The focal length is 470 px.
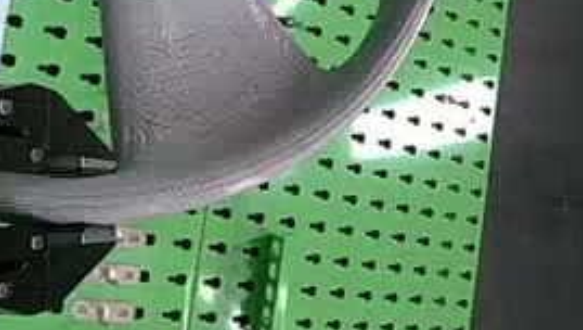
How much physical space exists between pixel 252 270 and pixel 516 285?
588 mm

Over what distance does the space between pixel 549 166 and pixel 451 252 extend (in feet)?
1.164

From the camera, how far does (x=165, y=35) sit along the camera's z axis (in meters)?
0.144

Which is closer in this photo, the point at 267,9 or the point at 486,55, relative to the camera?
the point at 267,9

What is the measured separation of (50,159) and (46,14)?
0.580m

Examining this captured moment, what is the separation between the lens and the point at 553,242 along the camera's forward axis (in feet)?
3.196

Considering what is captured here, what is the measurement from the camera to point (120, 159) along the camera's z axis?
0.464 feet

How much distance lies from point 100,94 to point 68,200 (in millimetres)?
550

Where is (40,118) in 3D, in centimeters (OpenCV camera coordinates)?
(-6.3, -1.2, 11.9)

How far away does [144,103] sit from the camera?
5.66 inches

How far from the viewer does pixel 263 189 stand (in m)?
0.698

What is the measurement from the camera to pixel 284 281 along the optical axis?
2.050ft

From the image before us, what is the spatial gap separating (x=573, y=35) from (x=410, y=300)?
0.692 metres

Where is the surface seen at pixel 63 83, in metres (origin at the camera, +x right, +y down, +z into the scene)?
(-0.290, -0.103, 0.612)

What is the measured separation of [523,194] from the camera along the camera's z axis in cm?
95.0

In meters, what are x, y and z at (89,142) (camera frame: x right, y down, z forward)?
(-0.056, -0.006, 0.133)

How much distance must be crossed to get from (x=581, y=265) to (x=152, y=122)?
1.120 m

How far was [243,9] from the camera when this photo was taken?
0.155 m

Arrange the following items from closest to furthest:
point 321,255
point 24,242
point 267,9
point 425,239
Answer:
point 24,242 < point 267,9 < point 321,255 < point 425,239

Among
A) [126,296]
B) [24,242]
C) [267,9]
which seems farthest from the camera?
[126,296]

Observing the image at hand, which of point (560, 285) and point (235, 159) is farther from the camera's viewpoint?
point (560, 285)

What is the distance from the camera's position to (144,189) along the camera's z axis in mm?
128

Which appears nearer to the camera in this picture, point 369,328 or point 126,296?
point 126,296
